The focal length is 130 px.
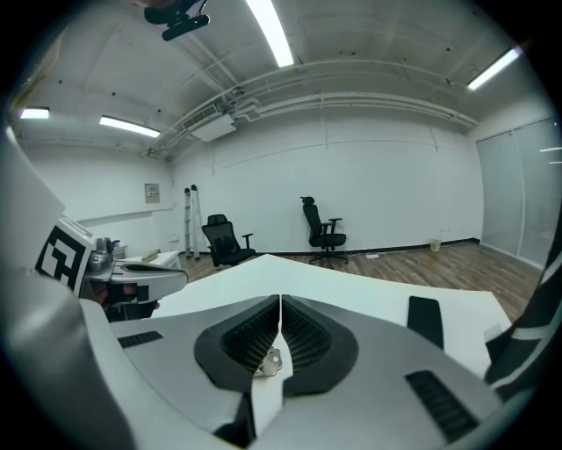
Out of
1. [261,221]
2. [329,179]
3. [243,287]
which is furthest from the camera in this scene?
[261,221]

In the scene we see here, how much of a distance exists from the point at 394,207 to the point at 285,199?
2053 millimetres

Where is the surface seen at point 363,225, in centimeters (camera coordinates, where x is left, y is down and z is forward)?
(-149.6, -5.0, 219.2)

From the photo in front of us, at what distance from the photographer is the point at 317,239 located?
2.061m

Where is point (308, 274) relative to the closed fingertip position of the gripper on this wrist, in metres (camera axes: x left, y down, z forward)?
(-0.109, 0.124, 0.379)

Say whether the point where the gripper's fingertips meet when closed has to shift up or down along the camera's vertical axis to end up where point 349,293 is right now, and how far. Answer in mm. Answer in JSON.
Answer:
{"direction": "down", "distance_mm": 139}

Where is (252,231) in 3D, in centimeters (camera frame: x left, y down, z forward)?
(61.3, 7.2, 272.8)

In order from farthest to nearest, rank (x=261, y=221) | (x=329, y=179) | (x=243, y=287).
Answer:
1. (x=261, y=221)
2. (x=329, y=179)
3. (x=243, y=287)

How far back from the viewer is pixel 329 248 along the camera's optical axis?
232.8 cm

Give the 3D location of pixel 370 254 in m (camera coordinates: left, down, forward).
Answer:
(-1.647, 0.490, 2.188)

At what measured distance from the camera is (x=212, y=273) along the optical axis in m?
2.099

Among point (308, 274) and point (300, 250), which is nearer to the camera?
point (308, 274)

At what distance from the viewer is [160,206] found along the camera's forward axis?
273.7 cm

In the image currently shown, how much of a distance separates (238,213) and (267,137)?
65.44 inches

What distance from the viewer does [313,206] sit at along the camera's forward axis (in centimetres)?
223.4

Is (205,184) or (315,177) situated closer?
(315,177)

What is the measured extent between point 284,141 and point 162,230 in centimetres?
367.6

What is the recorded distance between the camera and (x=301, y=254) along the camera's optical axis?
2564 millimetres

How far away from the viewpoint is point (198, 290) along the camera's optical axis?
1.344ft

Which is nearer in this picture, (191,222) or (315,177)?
(315,177)

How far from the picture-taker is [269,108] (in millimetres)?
1757

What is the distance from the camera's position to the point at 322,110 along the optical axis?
1.990m

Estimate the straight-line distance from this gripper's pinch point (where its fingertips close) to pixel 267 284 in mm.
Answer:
374

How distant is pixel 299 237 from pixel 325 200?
83.6 cm

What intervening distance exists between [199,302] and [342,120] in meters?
3.081

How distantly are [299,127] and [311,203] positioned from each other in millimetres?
1496

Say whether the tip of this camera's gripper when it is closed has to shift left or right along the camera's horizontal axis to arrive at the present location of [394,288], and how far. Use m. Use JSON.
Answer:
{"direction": "right", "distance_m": 0.350}
